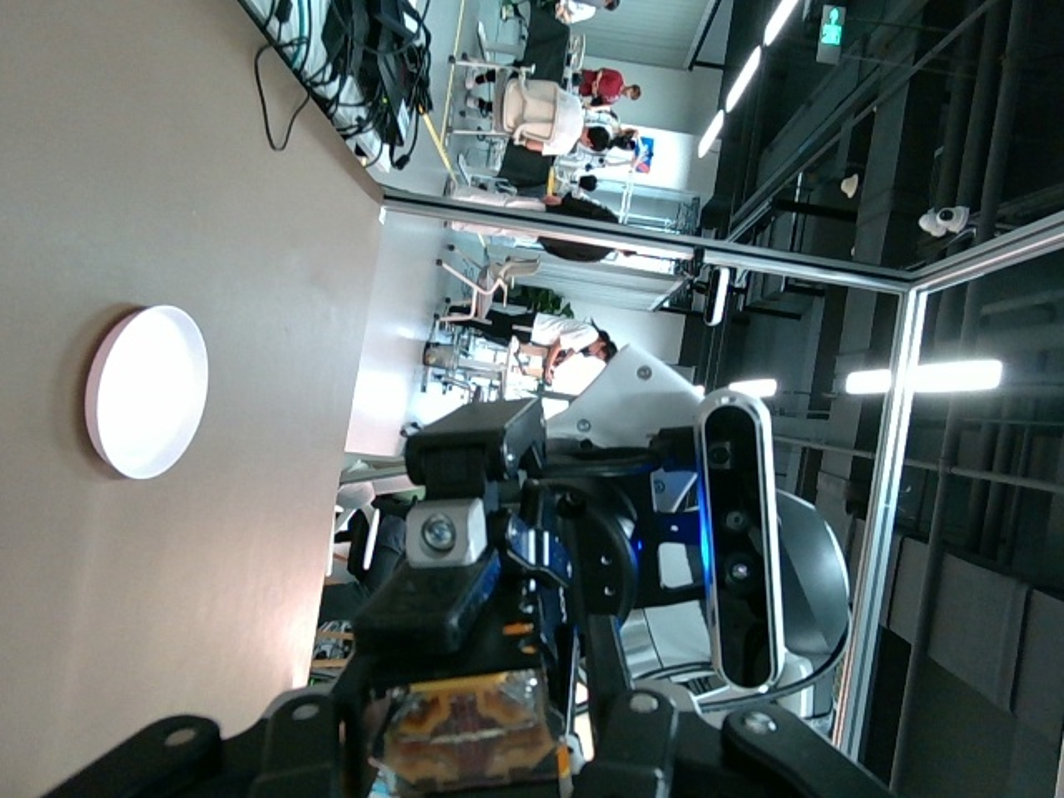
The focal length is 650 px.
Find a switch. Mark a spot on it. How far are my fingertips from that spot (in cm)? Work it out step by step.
Where the fingertips would meet: at (496, 649), depth ~ 16.4 cm
Switch: at (476, 740), depth ~ 12.4 cm
Forward = object depth - fingertip depth = 12.4 - 16.4 = -4.0 cm
Right of the fingertips ~ -0.1 cm
Down from the fingertips ~ 0.3 cm
Total distance = sqrt(forward**2 + right**2 + down**2) = sqrt((-4.0)**2 + (-0.1)**2 + 0.3**2) = 4.0 cm
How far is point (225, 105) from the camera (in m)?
0.76
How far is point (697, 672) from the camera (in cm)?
31.0
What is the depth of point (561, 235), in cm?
139.0
